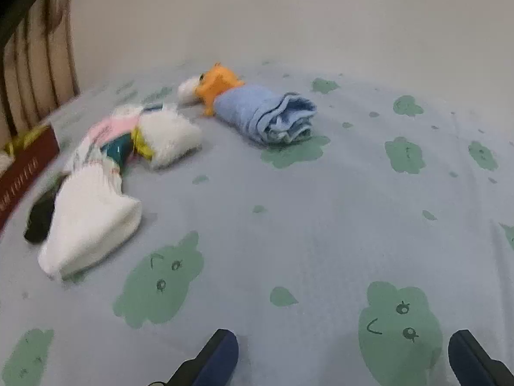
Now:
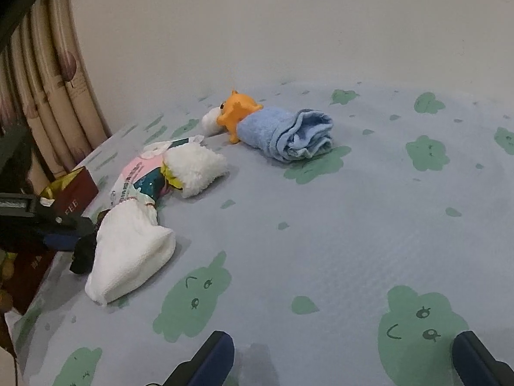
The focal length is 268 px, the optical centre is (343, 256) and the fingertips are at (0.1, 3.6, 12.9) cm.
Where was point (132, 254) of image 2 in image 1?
[94, 225]
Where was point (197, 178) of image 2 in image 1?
[170, 148]
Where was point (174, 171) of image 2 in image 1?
[146, 138]
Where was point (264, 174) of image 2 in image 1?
[240, 153]
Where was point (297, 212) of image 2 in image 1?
[275, 197]
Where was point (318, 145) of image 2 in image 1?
[299, 131]
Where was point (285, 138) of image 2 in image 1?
[267, 119]
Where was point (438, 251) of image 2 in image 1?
[415, 251]
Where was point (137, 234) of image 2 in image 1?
[101, 203]
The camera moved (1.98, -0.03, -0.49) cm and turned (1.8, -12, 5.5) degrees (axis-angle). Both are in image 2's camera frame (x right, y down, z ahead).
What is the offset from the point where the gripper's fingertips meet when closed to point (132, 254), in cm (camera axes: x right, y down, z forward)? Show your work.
Match in image 1: (94, 225)
Lens distortion: too large to triangulate
Depth: about 13.9 cm
Right of the camera: about -14.2 cm
Down from the camera: about -0.1 cm
Offset = (right, down, depth) - fingertips = (-14.2, -0.1, 13.9) - (0.1, 3.6, 12.9) = (-14.3, -3.7, 1.0) cm
If I closed now, would that point be between the fingertips? no
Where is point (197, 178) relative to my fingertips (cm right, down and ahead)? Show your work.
Match in image 1: (170, 148)
Lens distortion: too large to triangulate
Depth: about 19.4 cm
Right of the camera: about -12.3 cm
Down from the camera: about -6.6 cm
Offset = (right, down, depth) - fingertips = (-12.3, -6.6, 19.4) - (0.1, 3.6, 12.9) = (-12.4, -10.2, 6.5) cm
If I closed now, would that point be between the fingertips? no
